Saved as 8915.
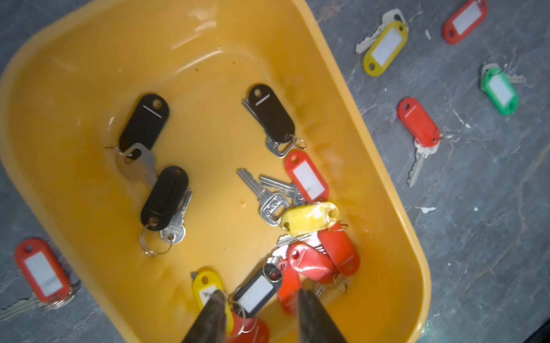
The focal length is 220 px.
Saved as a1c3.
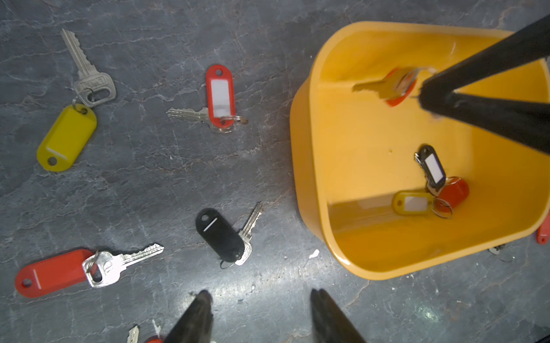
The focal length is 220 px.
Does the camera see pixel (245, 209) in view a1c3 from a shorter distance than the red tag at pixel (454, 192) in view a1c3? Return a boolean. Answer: true
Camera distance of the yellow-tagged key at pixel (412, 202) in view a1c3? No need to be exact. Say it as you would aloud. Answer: twenty-four centimetres
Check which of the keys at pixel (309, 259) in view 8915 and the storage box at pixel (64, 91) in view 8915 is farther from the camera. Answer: the keys
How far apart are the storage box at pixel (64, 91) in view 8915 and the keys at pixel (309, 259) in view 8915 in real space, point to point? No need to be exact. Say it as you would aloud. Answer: twenty centimetres
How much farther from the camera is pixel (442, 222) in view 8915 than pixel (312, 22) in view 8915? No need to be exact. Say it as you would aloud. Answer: ten centimetres
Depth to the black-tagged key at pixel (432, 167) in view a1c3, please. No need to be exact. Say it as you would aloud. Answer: twenty-five centimetres
